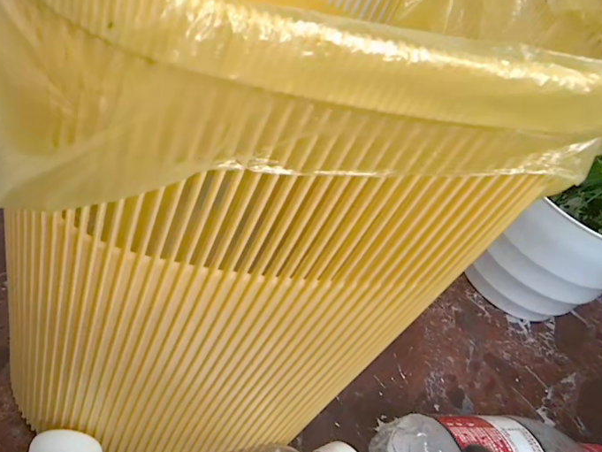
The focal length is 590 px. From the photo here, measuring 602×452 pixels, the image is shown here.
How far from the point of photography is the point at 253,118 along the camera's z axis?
162 mm

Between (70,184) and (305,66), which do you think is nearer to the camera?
(305,66)

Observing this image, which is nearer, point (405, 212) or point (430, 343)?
point (405, 212)

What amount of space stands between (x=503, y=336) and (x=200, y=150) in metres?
0.447

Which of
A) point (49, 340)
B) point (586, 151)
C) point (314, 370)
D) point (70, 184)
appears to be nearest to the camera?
point (70, 184)

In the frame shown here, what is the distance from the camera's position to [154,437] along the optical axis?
0.335 metres

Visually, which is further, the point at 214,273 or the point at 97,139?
the point at 214,273

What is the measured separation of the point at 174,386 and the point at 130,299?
7.3cm

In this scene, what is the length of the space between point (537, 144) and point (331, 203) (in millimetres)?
60

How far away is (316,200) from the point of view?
0.195 metres

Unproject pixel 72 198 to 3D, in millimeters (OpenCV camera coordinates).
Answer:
(-72, -8, 179)

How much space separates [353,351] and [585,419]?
12.27 inches

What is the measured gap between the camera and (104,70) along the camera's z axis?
150 millimetres

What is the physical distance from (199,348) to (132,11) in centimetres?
16.2

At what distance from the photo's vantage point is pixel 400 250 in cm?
23.3

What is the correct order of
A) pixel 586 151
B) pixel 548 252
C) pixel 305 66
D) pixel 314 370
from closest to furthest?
pixel 305 66, pixel 586 151, pixel 314 370, pixel 548 252

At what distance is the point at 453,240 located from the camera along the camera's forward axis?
237mm

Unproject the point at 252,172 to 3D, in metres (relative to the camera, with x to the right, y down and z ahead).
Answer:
(-0.016, -0.016, 0.182)

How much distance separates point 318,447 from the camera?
1.393ft

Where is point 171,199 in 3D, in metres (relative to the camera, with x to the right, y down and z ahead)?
(-0.043, -0.008, 0.189)

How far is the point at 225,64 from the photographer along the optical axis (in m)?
0.144

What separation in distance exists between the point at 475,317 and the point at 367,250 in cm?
35.8

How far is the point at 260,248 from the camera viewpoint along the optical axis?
0.215m
